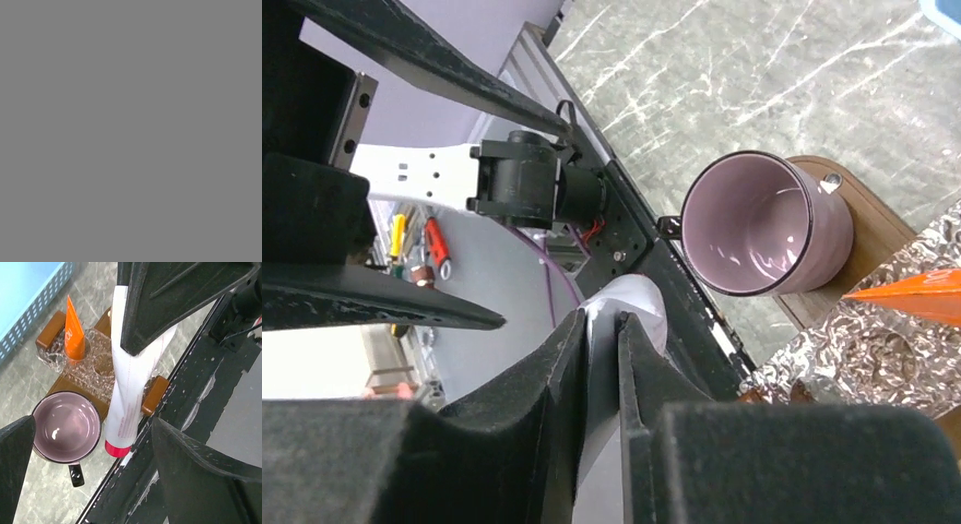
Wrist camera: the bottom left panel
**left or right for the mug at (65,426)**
left

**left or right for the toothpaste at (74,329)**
left

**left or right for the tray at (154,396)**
right

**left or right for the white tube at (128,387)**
right

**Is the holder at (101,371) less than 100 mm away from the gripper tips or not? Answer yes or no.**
No.

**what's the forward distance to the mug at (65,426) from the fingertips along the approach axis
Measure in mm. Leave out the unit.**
113

